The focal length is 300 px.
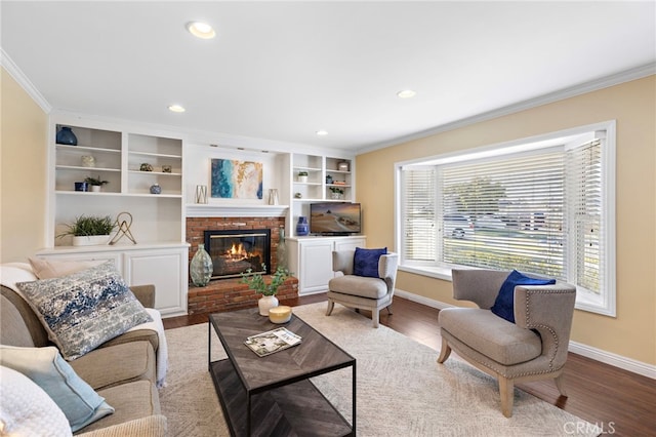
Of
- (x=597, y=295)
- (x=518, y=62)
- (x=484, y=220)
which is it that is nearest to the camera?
(x=518, y=62)

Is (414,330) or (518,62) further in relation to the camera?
(414,330)

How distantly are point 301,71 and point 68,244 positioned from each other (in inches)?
137

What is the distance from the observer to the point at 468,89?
109 inches

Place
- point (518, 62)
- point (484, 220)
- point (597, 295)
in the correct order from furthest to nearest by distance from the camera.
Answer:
point (484, 220) > point (597, 295) > point (518, 62)

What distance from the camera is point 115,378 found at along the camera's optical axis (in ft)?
4.80

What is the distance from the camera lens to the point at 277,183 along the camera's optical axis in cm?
512

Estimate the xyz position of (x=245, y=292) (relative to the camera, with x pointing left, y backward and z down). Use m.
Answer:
(1.15, -4.21, 1.03)

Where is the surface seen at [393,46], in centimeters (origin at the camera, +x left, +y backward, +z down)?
(-44, -206, -116)

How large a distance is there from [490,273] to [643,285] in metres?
1.12

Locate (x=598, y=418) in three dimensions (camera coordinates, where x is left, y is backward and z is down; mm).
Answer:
(-1673, -1880, 1235)

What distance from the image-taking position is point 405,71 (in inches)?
94.6

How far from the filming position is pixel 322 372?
160 centimetres

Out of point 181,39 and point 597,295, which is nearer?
point 181,39

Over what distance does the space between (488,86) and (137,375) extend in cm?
329

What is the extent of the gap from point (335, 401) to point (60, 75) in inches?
131

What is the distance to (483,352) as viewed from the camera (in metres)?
2.04

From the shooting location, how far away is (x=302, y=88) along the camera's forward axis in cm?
275

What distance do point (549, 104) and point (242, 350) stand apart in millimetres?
3453

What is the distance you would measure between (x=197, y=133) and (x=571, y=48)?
4022mm

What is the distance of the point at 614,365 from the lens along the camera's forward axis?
253 cm

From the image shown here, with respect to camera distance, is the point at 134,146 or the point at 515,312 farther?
the point at 134,146

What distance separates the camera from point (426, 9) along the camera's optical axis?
5.52 ft
